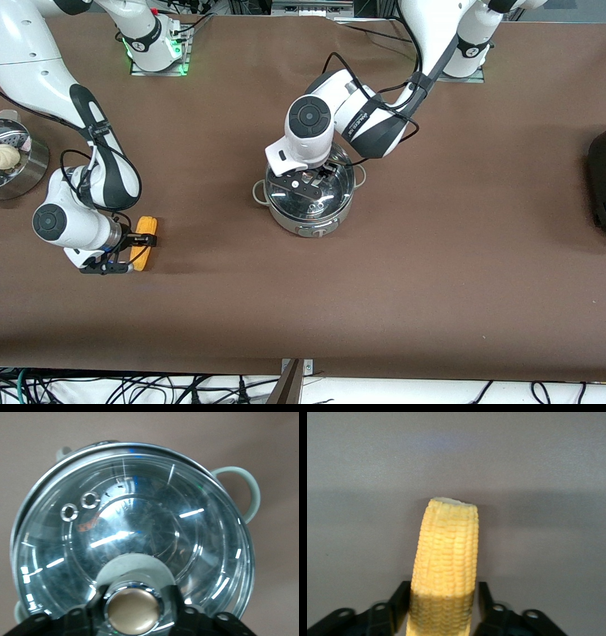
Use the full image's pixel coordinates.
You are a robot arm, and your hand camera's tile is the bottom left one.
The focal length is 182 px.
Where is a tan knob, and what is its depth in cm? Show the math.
Pixel: (132, 610)
Edges: (107, 611), (159, 611)
Size in the image = 159 - 107 = 52 px
Physical size ≈ 3.8 cm
Distance from the camera = focal length × physical size / size in the image = 182 × 3.8 / 52 = 13.3 cm
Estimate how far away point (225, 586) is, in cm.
18.8
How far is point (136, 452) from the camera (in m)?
0.153
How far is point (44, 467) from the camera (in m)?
0.279
